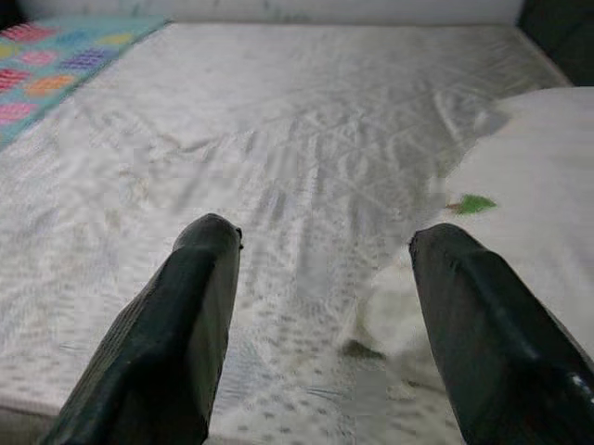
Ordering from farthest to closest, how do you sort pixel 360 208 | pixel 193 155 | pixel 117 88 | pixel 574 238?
1. pixel 117 88
2. pixel 193 155
3. pixel 360 208
4. pixel 574 238

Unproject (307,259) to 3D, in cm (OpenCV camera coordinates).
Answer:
(1.3, 5.5, 53.6)

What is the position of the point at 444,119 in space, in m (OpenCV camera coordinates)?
(0.323, -0.225, 0.831)

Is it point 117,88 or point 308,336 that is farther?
point 117,88

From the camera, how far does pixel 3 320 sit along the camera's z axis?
1.559 feet

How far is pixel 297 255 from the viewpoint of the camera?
54.1 cm

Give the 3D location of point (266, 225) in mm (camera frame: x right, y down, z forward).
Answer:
(-49, 9, 588)

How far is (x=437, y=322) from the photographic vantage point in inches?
3.46

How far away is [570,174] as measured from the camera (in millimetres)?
405

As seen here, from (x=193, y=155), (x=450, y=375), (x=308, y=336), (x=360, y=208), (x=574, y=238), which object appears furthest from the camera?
(x=193, y=155)

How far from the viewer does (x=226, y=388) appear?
0.402m

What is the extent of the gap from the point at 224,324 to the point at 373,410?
361 mm

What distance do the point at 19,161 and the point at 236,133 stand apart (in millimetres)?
436

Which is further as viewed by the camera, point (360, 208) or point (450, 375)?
point (360, 208)

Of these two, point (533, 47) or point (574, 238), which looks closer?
point (574, 238)

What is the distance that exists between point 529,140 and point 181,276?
1.738ft

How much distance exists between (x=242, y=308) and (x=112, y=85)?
0.824m

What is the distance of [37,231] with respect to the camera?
59.5 centimetres

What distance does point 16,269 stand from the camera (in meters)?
0.538

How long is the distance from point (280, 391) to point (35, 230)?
0.478 meters

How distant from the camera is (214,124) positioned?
831 millimetres

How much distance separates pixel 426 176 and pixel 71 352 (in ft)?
1.971

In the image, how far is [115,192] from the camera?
26.10 inches
